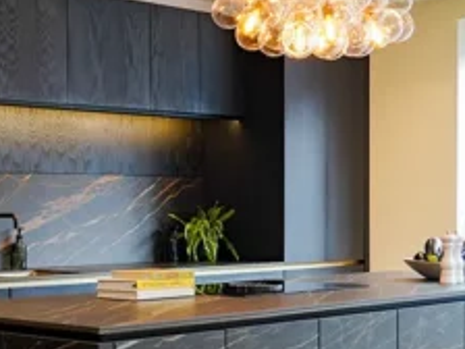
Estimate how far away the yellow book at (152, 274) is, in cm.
400.8
